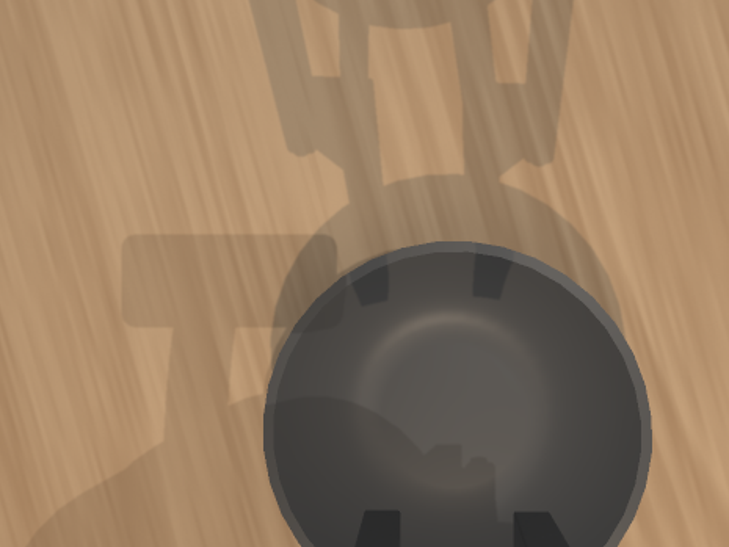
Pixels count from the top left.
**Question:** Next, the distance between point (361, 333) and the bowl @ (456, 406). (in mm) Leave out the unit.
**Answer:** 39

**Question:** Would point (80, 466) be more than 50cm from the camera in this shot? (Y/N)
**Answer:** N

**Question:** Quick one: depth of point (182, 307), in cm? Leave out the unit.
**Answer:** 21.6

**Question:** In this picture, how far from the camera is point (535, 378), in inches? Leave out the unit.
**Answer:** 7.8

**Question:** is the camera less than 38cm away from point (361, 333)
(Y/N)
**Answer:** Y

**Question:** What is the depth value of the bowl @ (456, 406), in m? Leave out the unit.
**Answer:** 0.201

